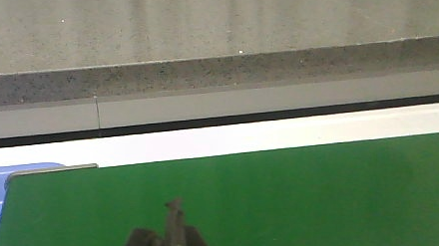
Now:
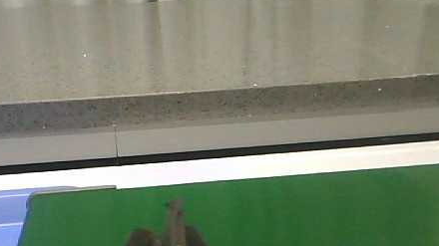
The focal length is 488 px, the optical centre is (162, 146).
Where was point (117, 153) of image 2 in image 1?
[99, 125]
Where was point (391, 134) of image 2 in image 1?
[377, 100]
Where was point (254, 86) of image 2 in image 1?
[240, 53]
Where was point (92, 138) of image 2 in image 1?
[73, 110]
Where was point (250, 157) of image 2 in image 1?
[236, 126]
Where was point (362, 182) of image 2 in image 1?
[348, 156]
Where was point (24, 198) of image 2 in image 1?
[4, 176]
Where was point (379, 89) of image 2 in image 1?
[366, 53]
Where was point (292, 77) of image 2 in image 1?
[278, 42]
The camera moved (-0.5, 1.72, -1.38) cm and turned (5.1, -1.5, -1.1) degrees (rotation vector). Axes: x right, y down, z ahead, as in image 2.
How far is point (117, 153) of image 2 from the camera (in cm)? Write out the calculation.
Match in image 1: (99, 125)
Lens distortion: small
With the camera's turn undone = (99, 125) rotated by (-5.1, 1.5, 1.1) degrees = (112, 167)
Parallax in y = 167 - 153 = 14 px
Pixels from centre = 167 - 146 = 21 px
Depth = (focal length * move down - pixels from centre * move ahead) / parallax = (488 * 1.72 - 21 * (-1.38)) / 14 = (839.36 - (-28.98)) / 14 = 868.34 / 14 = 62.0 cm
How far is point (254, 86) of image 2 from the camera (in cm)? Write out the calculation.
Match in image 1: (240, 53)
Lens distortion: small
With the camera's turn undone = (240, 53) rotated by (-5.1, 1.5, 1.1) degrees = (253, 99)
Parallax in y = 99 - 86 = 13 px
Pixels from centre = 99 - 146 = -47 px
Depth = (focal length * move down - pixels from centre * move ahead) / parallax = (488 * 1.72 - (-47) * (-1.38)) / 13 = (839.36 - 64.86) / 13 = 774.5 / 13 = 59.6 cm
